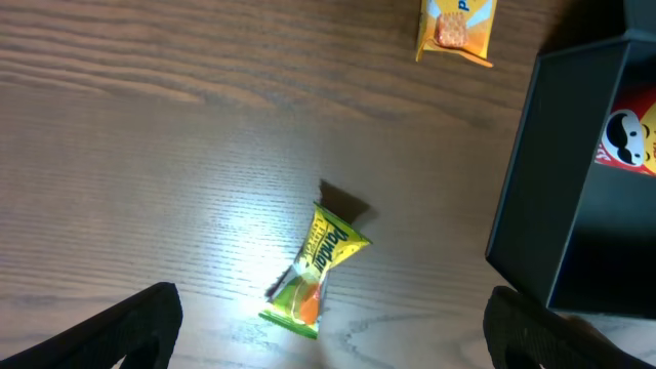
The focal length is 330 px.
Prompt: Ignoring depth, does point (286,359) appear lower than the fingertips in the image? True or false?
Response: true

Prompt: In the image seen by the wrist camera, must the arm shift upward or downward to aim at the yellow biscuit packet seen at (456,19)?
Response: up

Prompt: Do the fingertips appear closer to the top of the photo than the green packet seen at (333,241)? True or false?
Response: false

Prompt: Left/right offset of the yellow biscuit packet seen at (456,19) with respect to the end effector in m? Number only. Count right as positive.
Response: 0.089

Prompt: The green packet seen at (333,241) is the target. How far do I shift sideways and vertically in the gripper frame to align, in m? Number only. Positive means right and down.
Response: [0.003, 0.083]

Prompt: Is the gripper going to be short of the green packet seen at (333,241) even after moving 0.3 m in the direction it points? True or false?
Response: false

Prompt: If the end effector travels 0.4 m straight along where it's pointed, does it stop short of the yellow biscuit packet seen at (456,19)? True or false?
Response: false

